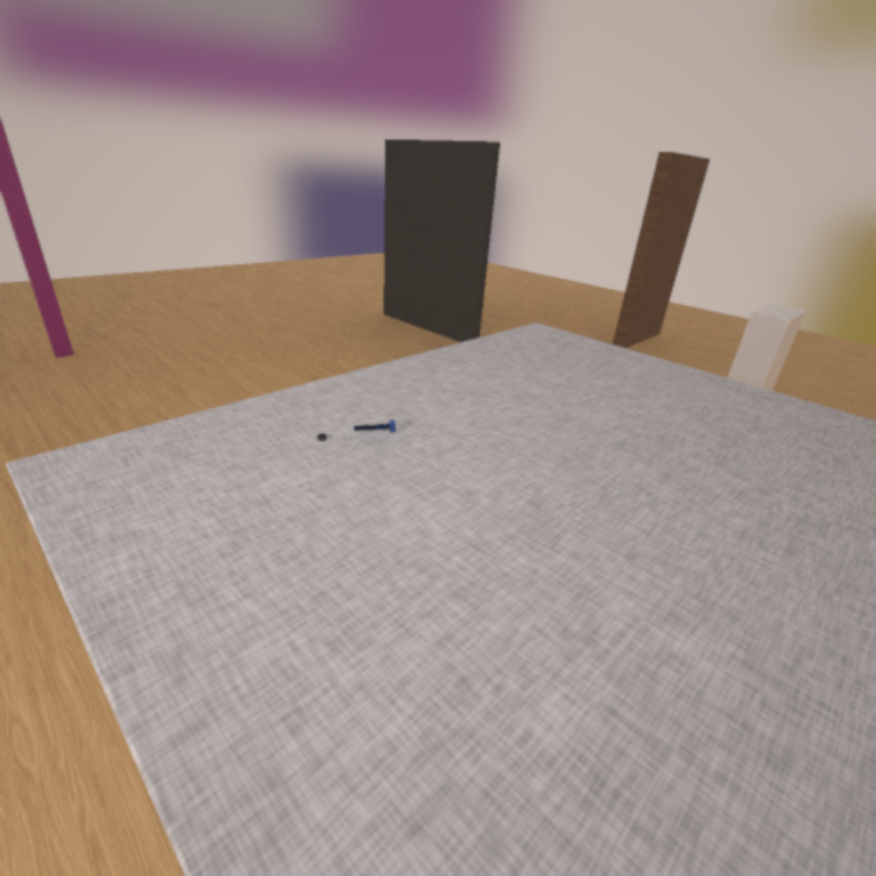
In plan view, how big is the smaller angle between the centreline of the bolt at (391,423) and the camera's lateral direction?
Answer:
13 deg
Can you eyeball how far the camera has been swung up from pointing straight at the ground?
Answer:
61 deg
